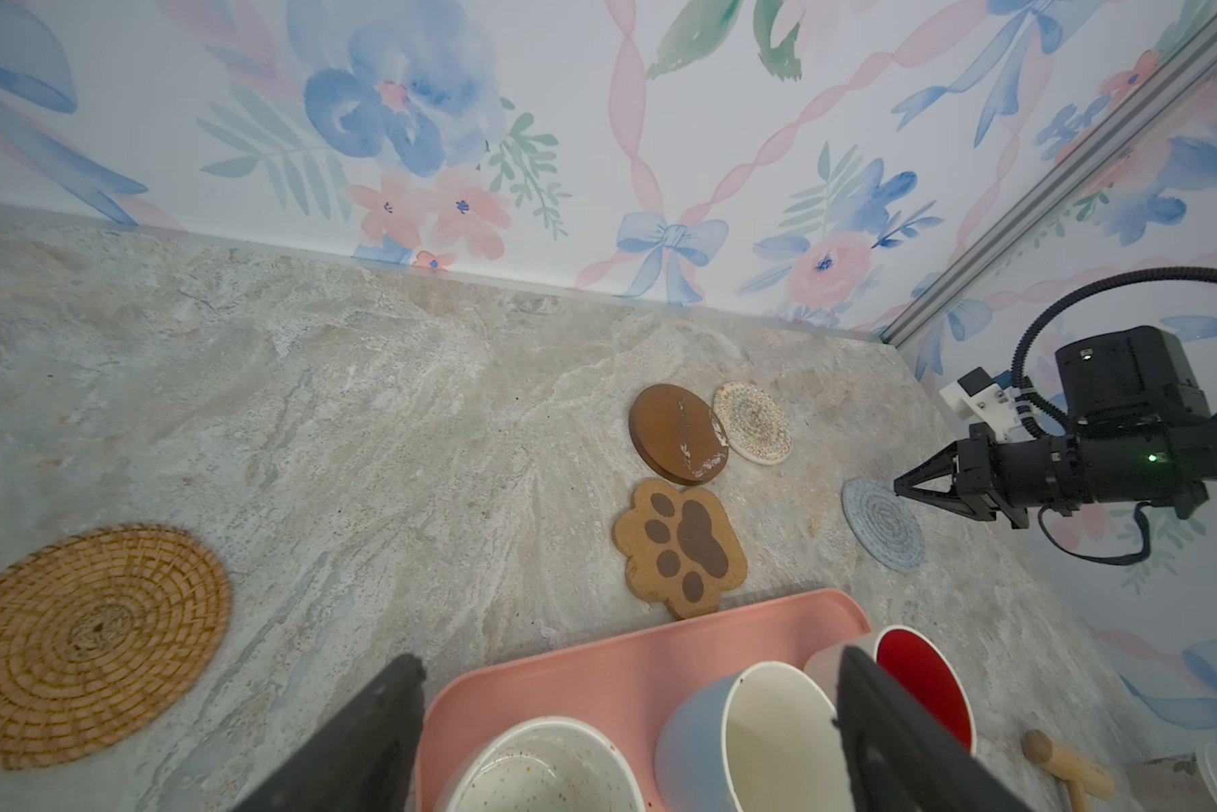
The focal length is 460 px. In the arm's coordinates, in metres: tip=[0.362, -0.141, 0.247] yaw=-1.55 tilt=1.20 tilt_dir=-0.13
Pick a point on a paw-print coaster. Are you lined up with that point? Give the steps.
Paw-print coaster: at (675, 536)
Spot straight below the gripper: (506, 746)
Gap right in the picture ≈ 0.133 m
Gap up in the picture ≈ 0.149 m
Picture right, in the arm's axes = (cos(yaw), sin(yaw)) = (cos(-1.55), sin(-1.55)) = (0.021, -1.000)
Picture up, in the arm's axes = (-sin(yaw), cos(yaw)) = (1.000, 0.021)
Move = gap right × picture right + gap up × picture up = 0.133 × (0.021, -1.000) + 0.149 × (1.000, 0.021) = (0.152, -0.130) m
Target = tip + move = (0.362, -0.141) + (0.152, -0.130) = (0.514, -0.271) m
Length of the move = √(0.152² + (-0.130)²) = 0.200 m
Lined up (within 0.02 m)? 0.200 ≥ 0.02, so no
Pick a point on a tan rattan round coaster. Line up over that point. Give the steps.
Tan rattan round coaster: at (106, 615)
Spot straight below the gripper: (506, 746)
Gap right in the picture ≈ -0.198 m
Gap up in the picture ≈ 0.053 m
Picture right, in the arm's axes = (cos(yaw), sin(yaw)) = (cos(-1.55), sin(-1.55)) = (0.021, -1.000)
Picture up, in the arm's axes = (-sin(yaw), cos(yaw)) = (1.000, 0.021)
Move = gap right × picture right + gap up × picture up = -0.198 × (0.021, -1.000) + 0.053 × (1.000, 0.021) = (0.049, 0.199) m
Target = tip + move = (0.362, -0.141) + (0.049, 0.199) = (0.411, 0.058) m
Length of the move = √(0.049² + 0.199²) = 0.205 m
Already lined up (within 0.02 m)? 0.205 ≥ 0.02, so no
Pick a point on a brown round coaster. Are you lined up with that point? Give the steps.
Brown round coaster: at (680, 440)
Spot straight below the gripper: (506, 746)
Gap right in the picture ≈ 0.143 m
Gap up in the picture ≈ 0.241 m
Picture right, in the arm's axes = (cos(yaw), sin(yaw)) = (cos(-1.55), sin(-1.55)) = (0.021, -1.000)
Picture up, in the arm's axes = (-sin(yaw), cos(yaw)) = (1.000, 0.021)
Move = gap right × picture right + gap up × picture up = 0.143 × (0.021, -1.000) + 0.241 × (1.000, 0.021) = (0.244, -0.138) m
Target = tip + move = (0.362, -0.141) + (0.244, -0.138) = (0.606, -0.279) m
Length of the move = √(0.244² + (-0.138)²) = 0.280 m
Lined up (within 0.02 m)? 0.280 ≥ 0.02, so no
